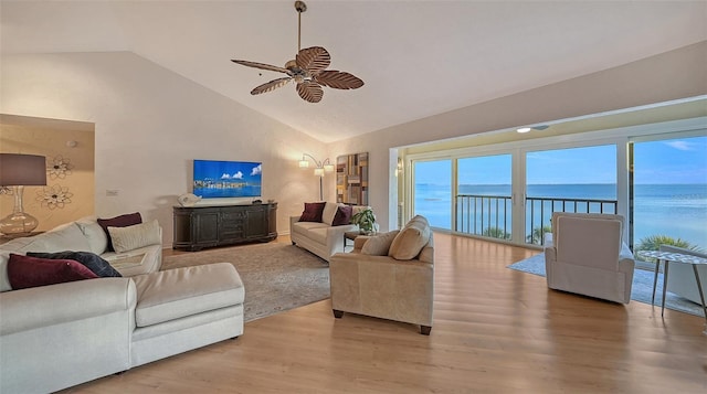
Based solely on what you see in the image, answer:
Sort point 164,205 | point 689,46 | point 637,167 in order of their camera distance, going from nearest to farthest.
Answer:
point 689,46, point 637,167, point 164,205

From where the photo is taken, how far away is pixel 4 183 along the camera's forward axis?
3217mm

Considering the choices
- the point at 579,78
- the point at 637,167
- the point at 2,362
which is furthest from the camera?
the point at 637,167

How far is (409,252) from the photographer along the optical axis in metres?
2.29

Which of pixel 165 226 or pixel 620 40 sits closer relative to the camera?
pixel 620 40

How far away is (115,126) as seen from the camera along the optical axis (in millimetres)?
4691

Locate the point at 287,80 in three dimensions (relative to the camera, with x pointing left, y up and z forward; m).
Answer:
(0.68, 1.20, 2.74)

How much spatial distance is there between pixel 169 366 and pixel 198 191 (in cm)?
426

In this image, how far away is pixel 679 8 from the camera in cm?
207

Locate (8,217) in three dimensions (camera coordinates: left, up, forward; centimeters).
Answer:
(511, -31, 394)

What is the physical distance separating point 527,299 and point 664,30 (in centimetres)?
268

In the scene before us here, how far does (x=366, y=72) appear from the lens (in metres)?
3.71

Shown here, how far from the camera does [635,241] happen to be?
4059mm

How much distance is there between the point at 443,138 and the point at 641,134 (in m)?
2.77

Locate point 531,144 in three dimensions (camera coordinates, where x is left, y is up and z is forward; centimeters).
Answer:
(-340, 101, 507)

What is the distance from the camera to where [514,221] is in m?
5.38

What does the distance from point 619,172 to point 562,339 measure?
3542mm

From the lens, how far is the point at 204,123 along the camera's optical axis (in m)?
5.48

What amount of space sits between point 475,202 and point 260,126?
207 inches

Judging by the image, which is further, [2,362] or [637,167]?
[637,167]

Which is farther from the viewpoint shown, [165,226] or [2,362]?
[165,226]

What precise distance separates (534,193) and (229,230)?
6.05 metres

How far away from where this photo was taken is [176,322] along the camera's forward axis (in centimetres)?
187
